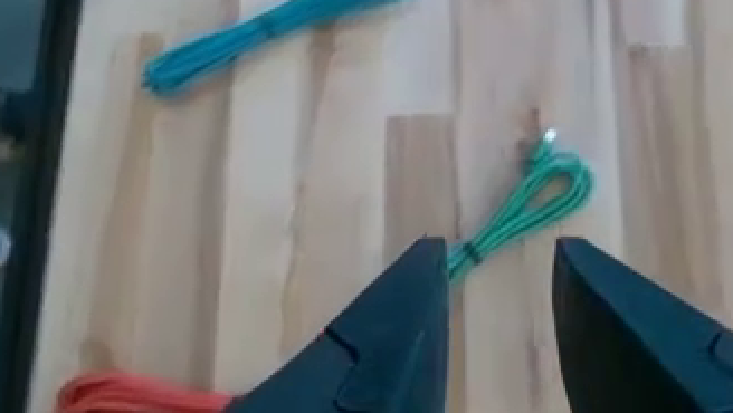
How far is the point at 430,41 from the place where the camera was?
422mm

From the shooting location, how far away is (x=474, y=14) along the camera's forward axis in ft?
1.39

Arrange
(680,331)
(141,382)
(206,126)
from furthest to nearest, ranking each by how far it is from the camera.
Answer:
(206,126) > (141,382) > (680,331)

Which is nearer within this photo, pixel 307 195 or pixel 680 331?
pixel 680 331

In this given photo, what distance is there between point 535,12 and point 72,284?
30.5 centimetres

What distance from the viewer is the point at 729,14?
408 millimetres

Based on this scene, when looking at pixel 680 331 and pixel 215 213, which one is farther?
pixel 215 213

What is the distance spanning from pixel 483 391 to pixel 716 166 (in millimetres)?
182

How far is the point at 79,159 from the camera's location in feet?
1.41

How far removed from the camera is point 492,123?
0.41 metres

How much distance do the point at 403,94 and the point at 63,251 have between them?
0.21 metres

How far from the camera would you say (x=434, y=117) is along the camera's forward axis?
1.358 ft

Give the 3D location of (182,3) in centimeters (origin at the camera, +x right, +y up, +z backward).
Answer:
(-11.0, 12.3, -44.0)

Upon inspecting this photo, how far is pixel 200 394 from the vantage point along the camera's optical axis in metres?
0.40

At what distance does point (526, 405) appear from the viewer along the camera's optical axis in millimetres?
384

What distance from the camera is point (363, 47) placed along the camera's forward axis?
1.394 feet

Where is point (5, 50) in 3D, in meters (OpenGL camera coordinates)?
(-0.666, 0.294, -1.389)

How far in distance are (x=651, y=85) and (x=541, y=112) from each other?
0.220ft

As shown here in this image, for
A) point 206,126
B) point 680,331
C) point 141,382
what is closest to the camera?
point 680,331

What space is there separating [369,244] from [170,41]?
0.17 m

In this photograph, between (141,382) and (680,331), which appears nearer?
(680,331)

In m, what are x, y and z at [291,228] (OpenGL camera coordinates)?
(-0.040, -0.012, -0.411)

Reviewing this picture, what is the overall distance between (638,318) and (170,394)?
353mm
